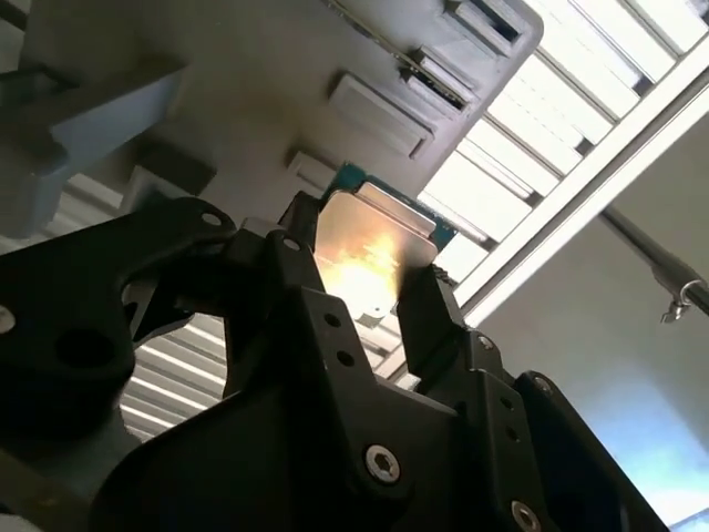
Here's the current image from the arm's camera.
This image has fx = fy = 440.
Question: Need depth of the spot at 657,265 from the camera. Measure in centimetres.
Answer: 44.9 centimetres

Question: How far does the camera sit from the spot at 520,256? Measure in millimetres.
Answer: 297 millimetres

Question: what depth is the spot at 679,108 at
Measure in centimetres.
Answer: 24.3 centimetres

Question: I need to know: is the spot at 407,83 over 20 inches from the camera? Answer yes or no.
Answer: no

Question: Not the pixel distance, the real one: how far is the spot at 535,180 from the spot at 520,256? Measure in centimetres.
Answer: 5.5 centimetres

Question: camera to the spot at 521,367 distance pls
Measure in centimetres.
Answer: 153.7 centimetres

